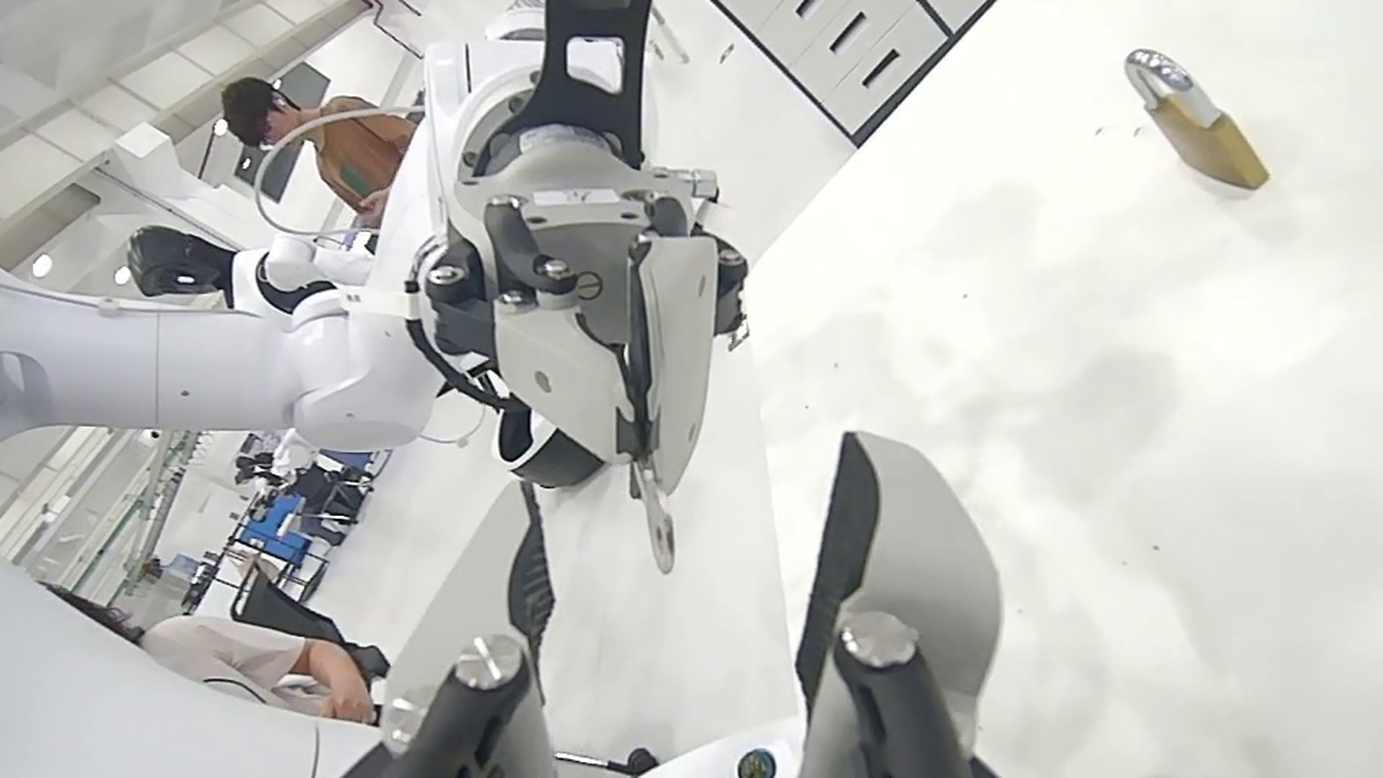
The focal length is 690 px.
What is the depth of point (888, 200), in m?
0.469
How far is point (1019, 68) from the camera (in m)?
0.407
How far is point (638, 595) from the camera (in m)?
2.245
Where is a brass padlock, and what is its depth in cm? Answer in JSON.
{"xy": [1194, 121], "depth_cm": 24.1}
